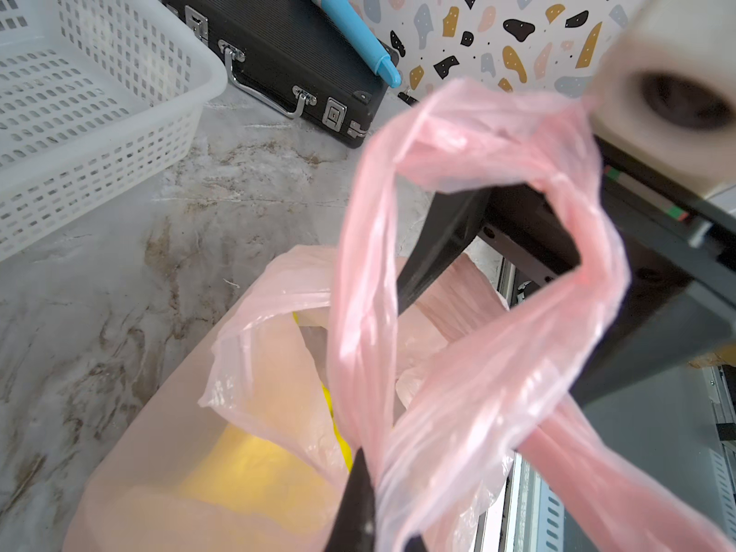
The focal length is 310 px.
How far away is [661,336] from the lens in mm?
95

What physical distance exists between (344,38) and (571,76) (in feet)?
1.306

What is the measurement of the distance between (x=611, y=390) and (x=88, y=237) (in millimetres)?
400

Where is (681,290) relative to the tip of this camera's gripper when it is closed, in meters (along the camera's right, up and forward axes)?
(0.096, 0.050, 0.001)

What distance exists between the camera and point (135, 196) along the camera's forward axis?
33.1 centimetres

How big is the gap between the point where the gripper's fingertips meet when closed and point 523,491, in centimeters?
36.4

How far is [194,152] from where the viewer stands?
382 mm

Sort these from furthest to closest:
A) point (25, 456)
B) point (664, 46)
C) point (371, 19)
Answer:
point (371, 19), point (25, 456), point (664, 46)

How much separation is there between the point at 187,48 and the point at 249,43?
0.447ft

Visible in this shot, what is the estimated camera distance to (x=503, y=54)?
0.561 m

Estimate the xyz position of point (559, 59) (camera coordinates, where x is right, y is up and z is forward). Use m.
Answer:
(0.331, 0.349, 0.535)

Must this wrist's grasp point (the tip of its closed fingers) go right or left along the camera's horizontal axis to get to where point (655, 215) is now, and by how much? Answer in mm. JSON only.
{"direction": "right", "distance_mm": 93}

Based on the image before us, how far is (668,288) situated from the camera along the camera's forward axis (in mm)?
100

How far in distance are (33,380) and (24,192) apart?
0.129 m

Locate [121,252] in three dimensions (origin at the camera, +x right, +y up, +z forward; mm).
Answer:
(-233, 20, 302)

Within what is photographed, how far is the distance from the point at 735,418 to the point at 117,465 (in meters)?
1.003

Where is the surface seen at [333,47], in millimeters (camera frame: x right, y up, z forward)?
(-52, 325, 485)

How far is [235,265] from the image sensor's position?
0.338 m

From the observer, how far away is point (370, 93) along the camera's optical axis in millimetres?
467

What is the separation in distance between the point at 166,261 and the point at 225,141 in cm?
17.4

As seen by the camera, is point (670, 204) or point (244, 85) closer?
point (670, 204)

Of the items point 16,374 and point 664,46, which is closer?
point 664,46

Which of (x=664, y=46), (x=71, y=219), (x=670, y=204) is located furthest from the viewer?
(x=71, y=219)

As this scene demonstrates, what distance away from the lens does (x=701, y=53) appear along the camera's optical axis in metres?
0.051

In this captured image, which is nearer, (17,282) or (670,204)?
(670,204)

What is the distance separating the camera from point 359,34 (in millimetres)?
480

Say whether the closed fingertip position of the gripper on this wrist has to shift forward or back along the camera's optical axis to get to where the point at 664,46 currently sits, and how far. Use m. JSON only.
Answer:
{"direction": "back", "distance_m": 0.039}
